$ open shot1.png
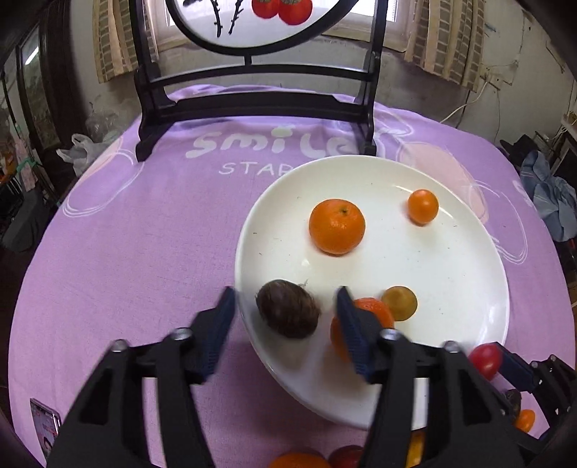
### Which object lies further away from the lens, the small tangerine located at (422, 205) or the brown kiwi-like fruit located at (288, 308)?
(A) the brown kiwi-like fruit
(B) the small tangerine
(B) the small tangerine

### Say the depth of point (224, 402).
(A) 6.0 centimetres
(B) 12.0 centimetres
(B) 12.0 centimetres

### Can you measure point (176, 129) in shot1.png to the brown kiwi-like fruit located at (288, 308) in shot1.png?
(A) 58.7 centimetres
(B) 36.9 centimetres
(B) 36.9 centimetres

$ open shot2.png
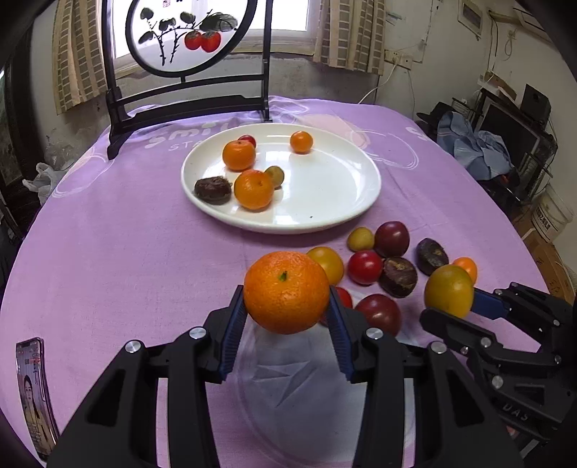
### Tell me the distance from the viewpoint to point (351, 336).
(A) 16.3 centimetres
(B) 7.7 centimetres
(B) 7.7 centimetres

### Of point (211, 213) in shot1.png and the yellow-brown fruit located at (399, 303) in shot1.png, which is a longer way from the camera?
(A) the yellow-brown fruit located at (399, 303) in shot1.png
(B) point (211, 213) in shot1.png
(B) point (211, 213) in shot1.png

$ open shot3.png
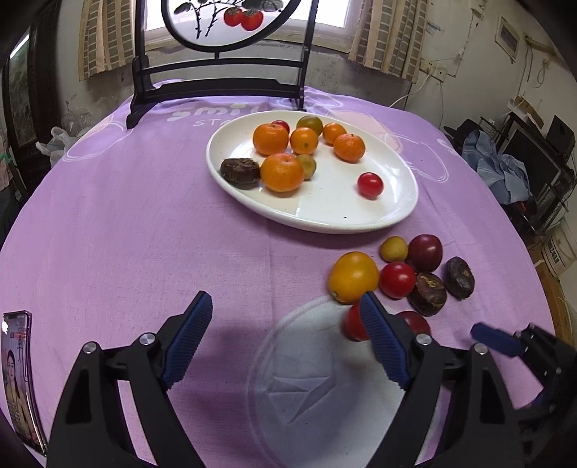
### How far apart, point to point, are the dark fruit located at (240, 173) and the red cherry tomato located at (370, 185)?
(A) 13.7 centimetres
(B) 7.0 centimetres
(A) 13.7 centimetres

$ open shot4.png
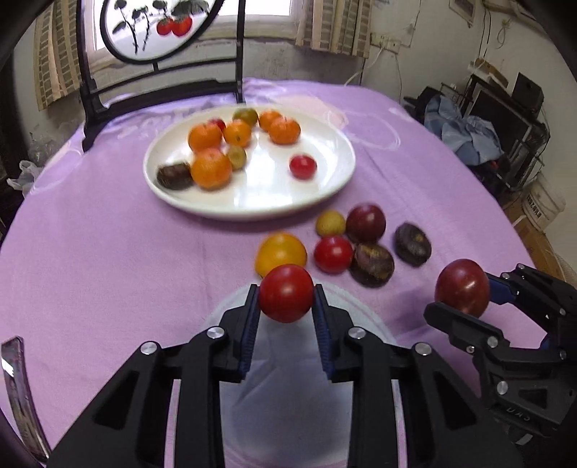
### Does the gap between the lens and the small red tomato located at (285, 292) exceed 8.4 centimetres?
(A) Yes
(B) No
(A) Yes

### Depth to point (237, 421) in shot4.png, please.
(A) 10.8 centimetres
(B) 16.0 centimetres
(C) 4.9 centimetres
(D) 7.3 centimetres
(A) 10.8 centimetres

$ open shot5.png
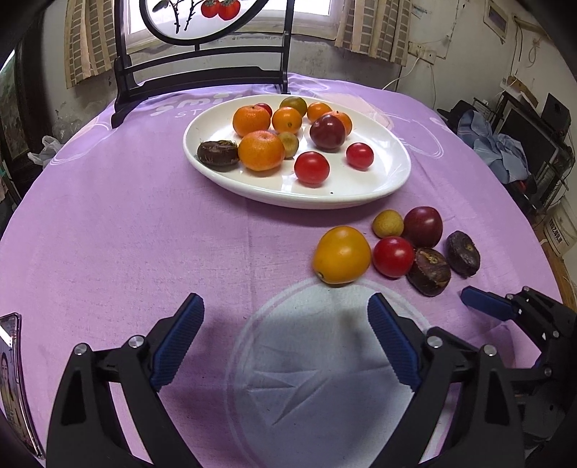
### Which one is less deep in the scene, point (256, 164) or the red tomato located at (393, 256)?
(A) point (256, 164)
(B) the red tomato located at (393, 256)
(B) the red tomato located at (393, 256)

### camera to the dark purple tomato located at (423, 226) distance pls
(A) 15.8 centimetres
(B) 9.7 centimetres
(A) 15.8 centimetres

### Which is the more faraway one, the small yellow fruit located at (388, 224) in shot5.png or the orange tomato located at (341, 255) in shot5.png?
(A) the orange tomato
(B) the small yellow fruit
(B) the small yellow fruit

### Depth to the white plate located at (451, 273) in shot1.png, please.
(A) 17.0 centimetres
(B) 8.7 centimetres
(A) 17.0 centimetres

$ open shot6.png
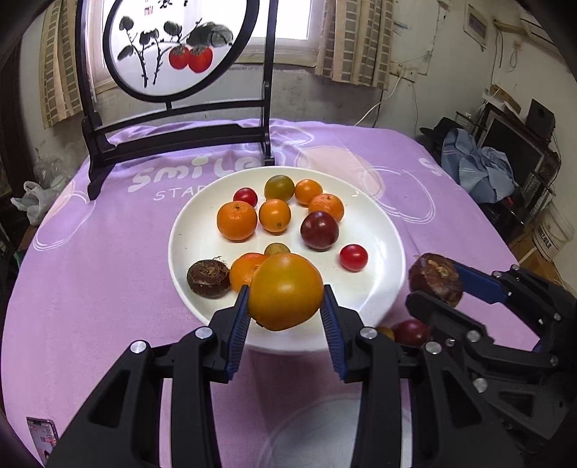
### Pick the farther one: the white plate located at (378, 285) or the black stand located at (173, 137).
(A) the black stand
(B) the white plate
(A) the black stand

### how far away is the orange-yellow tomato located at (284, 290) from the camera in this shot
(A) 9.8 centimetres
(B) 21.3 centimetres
(A) 9.8 centimetres

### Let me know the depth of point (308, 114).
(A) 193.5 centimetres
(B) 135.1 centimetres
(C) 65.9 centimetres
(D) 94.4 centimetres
(D) 94.4 centimetres

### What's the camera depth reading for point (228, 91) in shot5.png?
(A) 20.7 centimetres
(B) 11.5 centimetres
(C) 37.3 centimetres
(C) 37.3 centimetres

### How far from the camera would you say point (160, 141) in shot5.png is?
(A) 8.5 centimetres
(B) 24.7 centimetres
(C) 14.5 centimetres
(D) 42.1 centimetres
(B) 24.7 centimetres

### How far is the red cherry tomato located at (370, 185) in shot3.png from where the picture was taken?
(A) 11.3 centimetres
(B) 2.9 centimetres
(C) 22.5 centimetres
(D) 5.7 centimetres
(C) 22.5 centimetres

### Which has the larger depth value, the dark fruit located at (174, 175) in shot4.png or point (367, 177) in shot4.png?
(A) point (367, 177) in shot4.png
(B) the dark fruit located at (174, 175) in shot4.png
(A) point (367, 177) in shot4.png

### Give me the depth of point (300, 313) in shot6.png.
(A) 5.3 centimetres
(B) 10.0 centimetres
(B) 10.0 centimetres

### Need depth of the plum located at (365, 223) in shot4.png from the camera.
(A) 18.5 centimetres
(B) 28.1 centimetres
(A) 18.5 centimetres

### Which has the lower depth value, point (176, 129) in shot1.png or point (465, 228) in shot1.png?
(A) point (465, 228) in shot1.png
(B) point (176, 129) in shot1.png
(A) point (465, 228) in shot1.png

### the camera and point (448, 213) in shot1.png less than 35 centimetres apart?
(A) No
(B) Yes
(B) Yes

